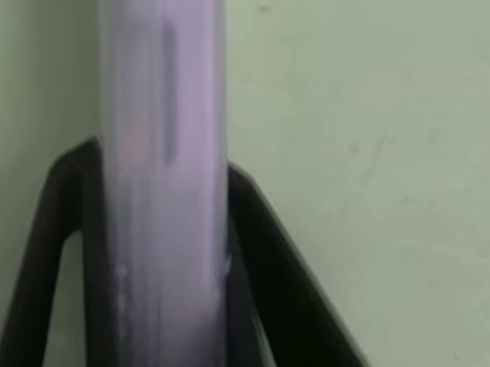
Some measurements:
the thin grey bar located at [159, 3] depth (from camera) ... 0.10 m
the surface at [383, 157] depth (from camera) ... 0.13 m
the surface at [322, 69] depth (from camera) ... 0.13 m
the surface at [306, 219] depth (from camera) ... 0.13 m
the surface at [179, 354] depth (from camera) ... 0.10 m
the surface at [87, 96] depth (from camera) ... 0.13 m
